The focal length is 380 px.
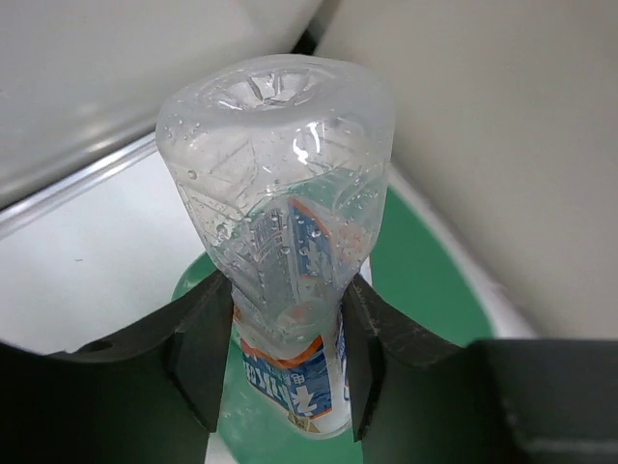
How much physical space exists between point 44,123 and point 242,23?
0.26 meters

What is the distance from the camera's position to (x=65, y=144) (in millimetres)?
429

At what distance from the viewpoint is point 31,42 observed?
294 mm

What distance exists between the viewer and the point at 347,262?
0.14m

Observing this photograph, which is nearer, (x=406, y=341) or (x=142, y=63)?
(x=406, y=341)

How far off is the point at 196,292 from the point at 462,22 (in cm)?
50.9

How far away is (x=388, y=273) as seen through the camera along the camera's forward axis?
330mm

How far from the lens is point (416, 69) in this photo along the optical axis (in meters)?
0.55

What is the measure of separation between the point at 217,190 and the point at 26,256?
0.39 meters

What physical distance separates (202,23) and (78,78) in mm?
147

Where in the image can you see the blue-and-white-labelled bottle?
(280, 192)

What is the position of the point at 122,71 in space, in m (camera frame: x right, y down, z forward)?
(-0.189, -0.173, 0.394)

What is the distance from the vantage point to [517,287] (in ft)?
2.14

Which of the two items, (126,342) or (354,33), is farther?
(354,33)

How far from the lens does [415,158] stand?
0.64m

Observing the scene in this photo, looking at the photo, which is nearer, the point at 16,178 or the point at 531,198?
the point at 16,178

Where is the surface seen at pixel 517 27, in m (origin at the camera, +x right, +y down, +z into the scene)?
(0.249, -0.240, 0.433)

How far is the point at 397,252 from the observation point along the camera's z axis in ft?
1.03
